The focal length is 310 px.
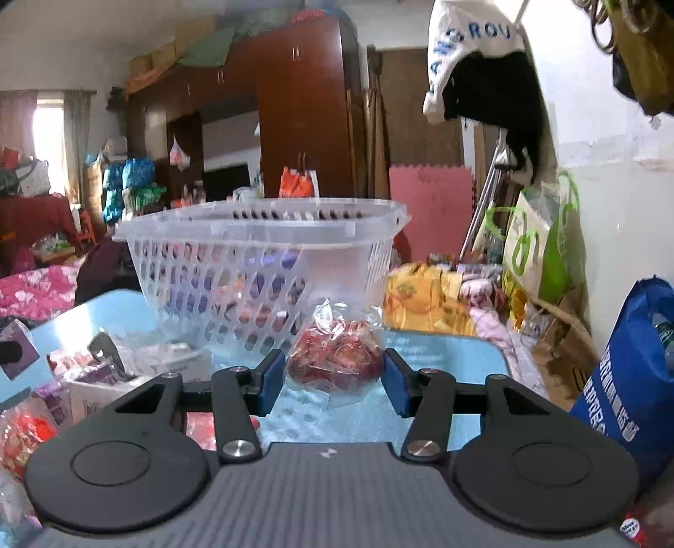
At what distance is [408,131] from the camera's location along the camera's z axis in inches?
98.28

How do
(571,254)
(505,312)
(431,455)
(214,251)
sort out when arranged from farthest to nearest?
(505,312), (571,254), (214,251), (431,455)

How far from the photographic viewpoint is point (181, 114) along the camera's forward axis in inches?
100.54

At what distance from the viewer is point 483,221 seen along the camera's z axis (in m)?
1.582

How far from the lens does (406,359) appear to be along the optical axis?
269 millimetres

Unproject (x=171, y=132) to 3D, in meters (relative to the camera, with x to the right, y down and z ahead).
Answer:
(-1.717, -1.565, 2.719)

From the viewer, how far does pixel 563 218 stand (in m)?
0.711

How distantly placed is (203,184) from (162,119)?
2.944 feet

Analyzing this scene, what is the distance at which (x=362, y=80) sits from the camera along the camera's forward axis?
7.945 feet

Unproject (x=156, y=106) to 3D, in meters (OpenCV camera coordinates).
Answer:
(-1.923, -1.899, 2.605)

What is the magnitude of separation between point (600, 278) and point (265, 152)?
8.125 feet

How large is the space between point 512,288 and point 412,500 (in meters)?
1.043

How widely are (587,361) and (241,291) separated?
2.076ft

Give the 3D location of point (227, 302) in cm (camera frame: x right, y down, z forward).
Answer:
(-8.7, 1.7, 24.6)

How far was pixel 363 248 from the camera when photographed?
0.678ft

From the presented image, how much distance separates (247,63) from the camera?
219.9 centimetres

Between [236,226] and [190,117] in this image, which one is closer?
[236,226]

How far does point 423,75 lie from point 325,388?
297.7cm

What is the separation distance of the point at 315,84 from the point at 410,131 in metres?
0.923

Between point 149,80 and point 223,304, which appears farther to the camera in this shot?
point 149,80

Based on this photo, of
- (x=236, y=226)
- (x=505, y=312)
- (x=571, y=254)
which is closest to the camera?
(x=236, y=226)

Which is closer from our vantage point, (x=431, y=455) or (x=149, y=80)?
(x=431, y=455)

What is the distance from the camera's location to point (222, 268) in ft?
0.765
